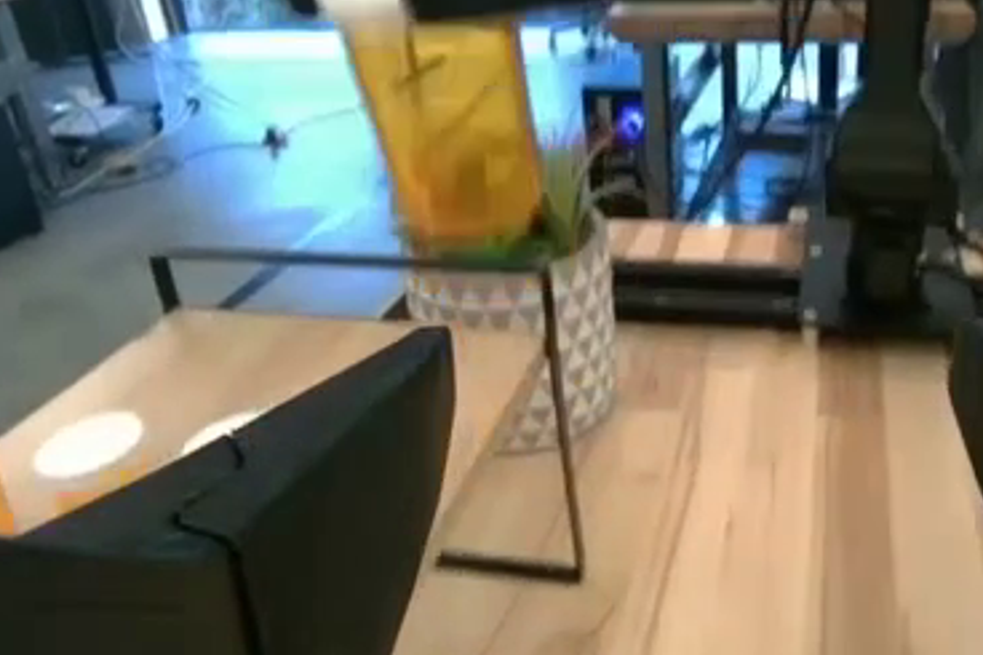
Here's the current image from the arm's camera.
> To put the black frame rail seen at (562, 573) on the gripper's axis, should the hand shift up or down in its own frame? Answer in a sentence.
In the end effector's frame, the vertical direction toward the black frame rail seen at (562, 573) is down.
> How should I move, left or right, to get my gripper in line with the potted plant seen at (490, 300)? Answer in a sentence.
The side of the gripper that the potted plant seen at (490, 300) is on is the left.
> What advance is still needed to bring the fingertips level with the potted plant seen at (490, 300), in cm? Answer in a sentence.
The approach depth from the fingertips to the potted plant seen at (490, 300) is about 34.9 centimeters.
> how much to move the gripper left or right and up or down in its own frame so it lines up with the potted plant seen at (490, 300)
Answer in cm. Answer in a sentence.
To line the gripper up with the potted plant seen at (490, 300) in its own frame, it should move 8.6 centimeters to the left and 16.0 centimeters down.
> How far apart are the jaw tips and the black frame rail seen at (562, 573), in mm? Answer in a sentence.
The distance separating the black frame rail seen at (562, 573) from the fingertips is 380 millimeters.
